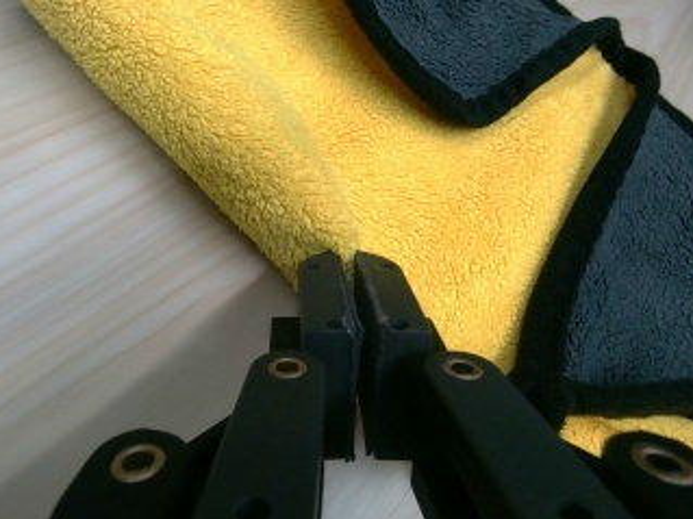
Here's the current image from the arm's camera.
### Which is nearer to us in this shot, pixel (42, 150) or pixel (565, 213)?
pixel (42, 150)

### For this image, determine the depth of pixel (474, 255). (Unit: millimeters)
141

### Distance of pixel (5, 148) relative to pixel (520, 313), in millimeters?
143

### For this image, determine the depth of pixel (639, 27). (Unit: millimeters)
246

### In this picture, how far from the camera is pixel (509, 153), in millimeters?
174

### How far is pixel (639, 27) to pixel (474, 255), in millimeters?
189

